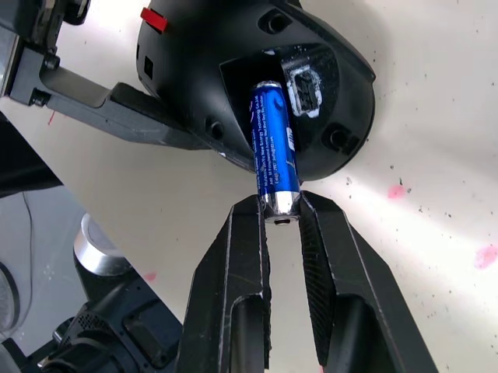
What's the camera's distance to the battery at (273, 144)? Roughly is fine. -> 4 inches
